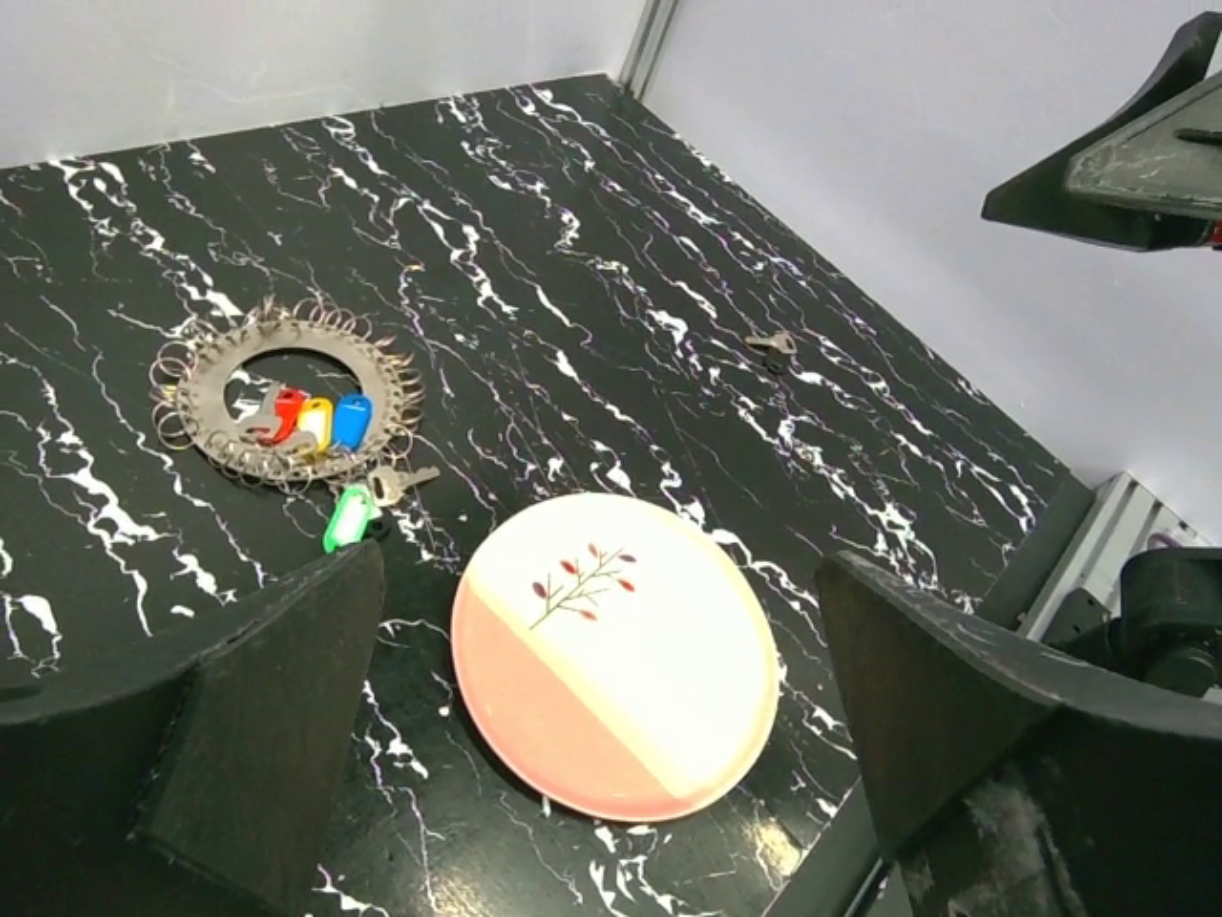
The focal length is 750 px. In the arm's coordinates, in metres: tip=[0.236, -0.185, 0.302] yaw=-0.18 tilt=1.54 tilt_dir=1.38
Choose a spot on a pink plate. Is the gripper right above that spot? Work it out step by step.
Pink plate: pixel (617, 650)
Going straight down, the gripper lands at: (427, 852)
Gap right in the image ≈ 0.095 m
Gap up in the image ≈ 0.119 m
Image right, in the arm's axes = (cos(yaw), sin(yaw)) = (cos(-0.18), sin(-0.18)) = (0.984, -0.179)
Image up, in the arm's axes = (-sin(yaw), cos(yaw)) = (0.179, 0.984)
Move = gap right × image right + gap up × image up = 0.095 × (0.984, -0.179) + 0.119 × (0.179, 0.984) = (0.115, 0.100) m
Target = tip + move = (0.236, -0.185) + (0.115, 0.100) = (0.351, -0.085) m
Distance to move = √(0.115² + 0.100²) = 0.152 m
Lined up (within 0.02 m)? 0.152 ≥ 0.02, so no
